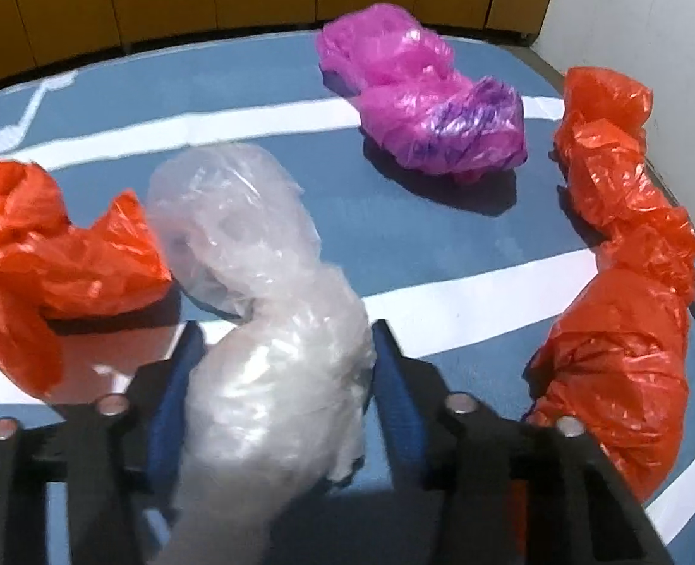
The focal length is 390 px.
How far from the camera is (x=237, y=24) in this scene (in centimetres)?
114.7

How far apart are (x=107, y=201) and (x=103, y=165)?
0.093 feet

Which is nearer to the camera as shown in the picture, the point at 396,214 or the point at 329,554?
the point at 329,554

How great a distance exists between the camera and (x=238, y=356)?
0.09 meters

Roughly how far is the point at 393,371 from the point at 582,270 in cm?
12.7

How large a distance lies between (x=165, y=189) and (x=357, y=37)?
0.428ft

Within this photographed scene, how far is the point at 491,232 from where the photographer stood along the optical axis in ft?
0.56

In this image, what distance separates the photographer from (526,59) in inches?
57.27

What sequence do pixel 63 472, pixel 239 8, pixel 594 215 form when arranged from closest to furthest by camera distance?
pixel 63 472
pixel 594 215
pixel 239 8

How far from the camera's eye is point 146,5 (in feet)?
3.12

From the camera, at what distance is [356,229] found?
16.2 cm

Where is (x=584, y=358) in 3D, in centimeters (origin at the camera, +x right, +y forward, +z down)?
(6.9, 9.7, 2.4)

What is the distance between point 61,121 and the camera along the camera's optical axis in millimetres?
181

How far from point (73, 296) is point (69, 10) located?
1.48 meters

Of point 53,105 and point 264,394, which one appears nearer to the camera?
point 264,394

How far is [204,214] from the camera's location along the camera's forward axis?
0.350 feet

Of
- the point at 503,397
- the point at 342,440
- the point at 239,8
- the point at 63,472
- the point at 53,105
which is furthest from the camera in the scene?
the point at 239,8

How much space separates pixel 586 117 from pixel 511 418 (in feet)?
0.51

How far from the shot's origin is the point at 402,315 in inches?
5.63

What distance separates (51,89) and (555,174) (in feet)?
1.16

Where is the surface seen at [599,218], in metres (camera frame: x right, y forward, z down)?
(0.127, 0.161, -0.027)

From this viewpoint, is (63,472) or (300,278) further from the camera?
(300,278)

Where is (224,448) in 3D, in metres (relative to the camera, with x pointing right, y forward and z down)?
(-0.025, 0.077, 0.037)
